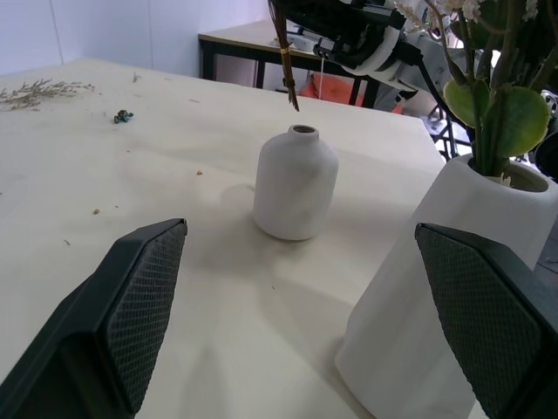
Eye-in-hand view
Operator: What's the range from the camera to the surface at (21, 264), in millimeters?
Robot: 254mm
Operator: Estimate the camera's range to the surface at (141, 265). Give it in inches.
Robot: 2.8in
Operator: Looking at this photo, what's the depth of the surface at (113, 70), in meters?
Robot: 0.827m
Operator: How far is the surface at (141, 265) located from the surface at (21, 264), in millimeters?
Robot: 245mm
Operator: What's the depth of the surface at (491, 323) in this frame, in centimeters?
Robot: 6.8cm
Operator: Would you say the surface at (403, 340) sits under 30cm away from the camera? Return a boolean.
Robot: true
